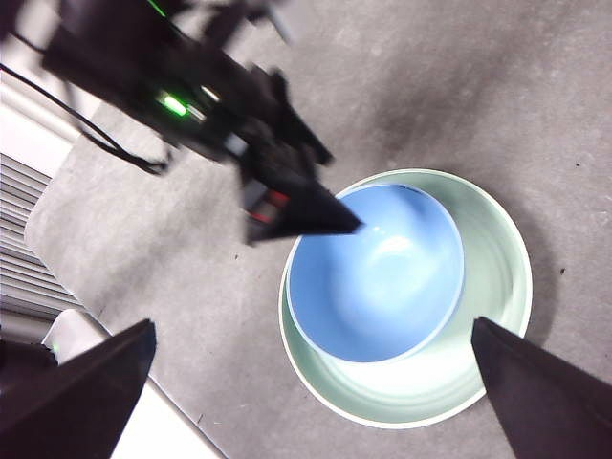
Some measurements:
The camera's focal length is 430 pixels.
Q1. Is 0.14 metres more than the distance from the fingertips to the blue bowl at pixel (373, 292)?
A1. No

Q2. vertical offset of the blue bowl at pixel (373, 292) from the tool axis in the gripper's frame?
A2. Down 0.107 metres

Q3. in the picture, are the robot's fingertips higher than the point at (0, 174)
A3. No

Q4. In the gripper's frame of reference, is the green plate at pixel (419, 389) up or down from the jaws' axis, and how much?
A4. Down 0.151 metres

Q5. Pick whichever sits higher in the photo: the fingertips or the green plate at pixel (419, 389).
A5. The fingertips

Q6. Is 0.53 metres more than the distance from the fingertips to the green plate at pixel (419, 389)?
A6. Yes

